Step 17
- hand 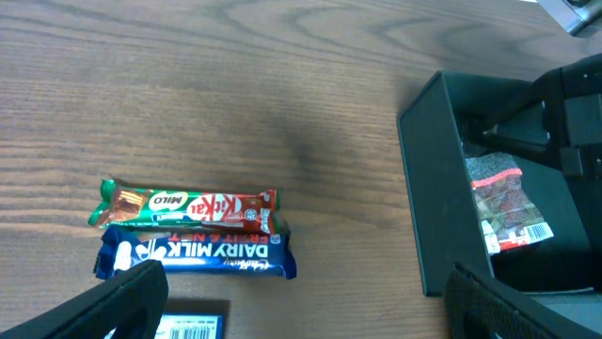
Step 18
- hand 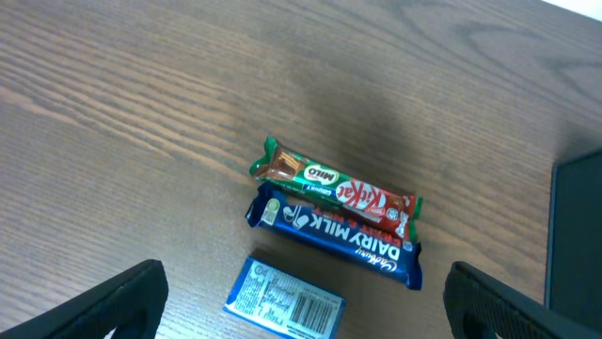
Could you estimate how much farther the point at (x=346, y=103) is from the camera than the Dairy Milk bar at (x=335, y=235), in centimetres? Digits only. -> 6.0
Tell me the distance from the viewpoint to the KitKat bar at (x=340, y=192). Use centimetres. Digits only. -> 23.9
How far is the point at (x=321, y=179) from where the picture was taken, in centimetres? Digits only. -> 24.0
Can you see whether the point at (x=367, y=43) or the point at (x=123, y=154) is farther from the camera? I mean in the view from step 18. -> point at (x=367, y=43)
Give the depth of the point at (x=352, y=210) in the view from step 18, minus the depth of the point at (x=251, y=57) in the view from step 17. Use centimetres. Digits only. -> -8.5
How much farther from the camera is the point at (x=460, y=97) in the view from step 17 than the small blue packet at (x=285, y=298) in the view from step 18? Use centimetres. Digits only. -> 7.7
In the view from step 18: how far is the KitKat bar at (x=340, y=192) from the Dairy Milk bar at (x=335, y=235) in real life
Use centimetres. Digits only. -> 3.3
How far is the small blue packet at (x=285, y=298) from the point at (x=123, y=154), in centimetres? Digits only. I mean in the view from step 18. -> 17.2
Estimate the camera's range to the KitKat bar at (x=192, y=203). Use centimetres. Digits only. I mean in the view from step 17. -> 23.5
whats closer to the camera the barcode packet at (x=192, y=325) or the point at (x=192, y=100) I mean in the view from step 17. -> barcode packet at (x=192, y=325)
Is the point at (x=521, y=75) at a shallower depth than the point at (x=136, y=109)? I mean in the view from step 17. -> no
